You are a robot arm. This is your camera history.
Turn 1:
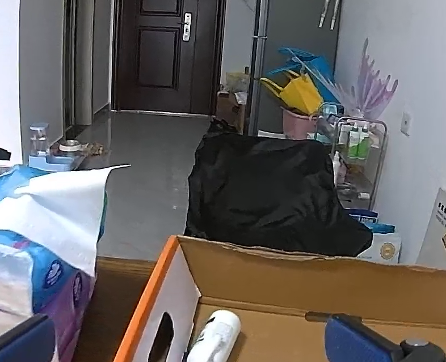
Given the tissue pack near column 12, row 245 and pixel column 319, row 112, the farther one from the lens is pixel column 319, row 112.
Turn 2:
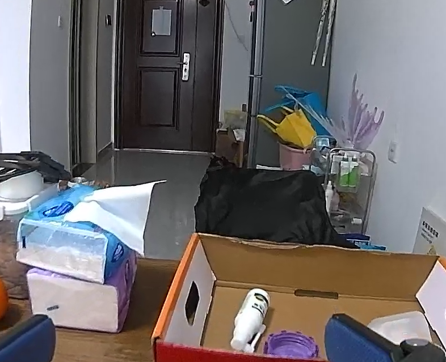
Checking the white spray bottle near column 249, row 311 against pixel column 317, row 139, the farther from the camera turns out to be pixel column 317, row 139.
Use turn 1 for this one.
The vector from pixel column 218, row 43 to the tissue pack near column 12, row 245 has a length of 14ft.
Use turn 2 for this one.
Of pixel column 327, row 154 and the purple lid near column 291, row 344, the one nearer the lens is the purple lid near column 291, row 344.
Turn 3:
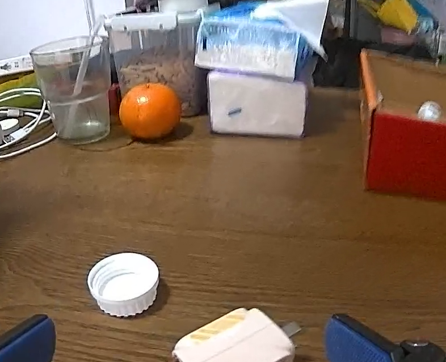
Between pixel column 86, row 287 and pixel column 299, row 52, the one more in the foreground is pixel column 86, row 287.
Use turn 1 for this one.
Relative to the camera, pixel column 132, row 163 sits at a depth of 10ft.
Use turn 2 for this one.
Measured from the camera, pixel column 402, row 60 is 6ft away.
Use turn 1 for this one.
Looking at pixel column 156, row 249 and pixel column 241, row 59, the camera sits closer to pixel column 156, row 249.
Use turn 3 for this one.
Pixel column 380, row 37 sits 9ft from the camera.
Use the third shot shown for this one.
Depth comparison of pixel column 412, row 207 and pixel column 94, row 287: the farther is pixel column 412, row 207.
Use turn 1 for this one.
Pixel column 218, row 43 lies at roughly 14ft from the camera.
